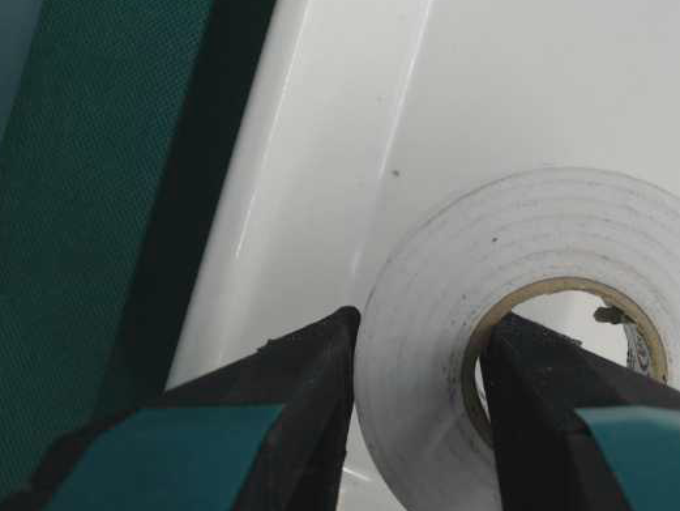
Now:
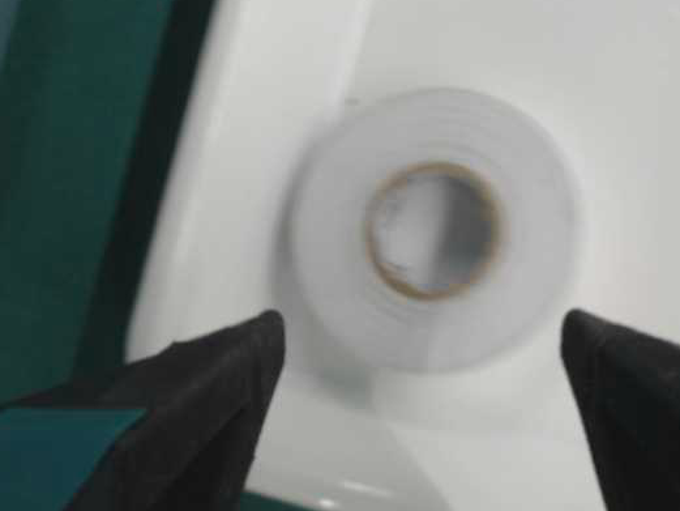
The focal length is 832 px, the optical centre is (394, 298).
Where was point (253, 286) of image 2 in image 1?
hidden
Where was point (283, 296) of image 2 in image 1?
hidden
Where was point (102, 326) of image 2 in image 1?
[121, 394]
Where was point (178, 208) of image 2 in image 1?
[216, 284]
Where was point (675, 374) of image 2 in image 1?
on the gripper
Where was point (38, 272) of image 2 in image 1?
[52, 331]
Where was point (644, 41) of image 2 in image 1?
out of view
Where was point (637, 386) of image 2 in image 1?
on the gripper
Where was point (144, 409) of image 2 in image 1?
on the gripper
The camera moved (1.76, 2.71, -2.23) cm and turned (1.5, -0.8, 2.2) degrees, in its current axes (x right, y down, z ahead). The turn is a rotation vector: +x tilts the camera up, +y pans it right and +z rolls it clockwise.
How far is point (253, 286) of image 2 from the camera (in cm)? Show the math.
Match in image 1: hidden, so can't triangulate
Estimated depth: about 23.7 cm
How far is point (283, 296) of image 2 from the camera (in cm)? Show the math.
Match in image 1: hidden, so can't triangulate
Estimated depth: about 23.8 cm
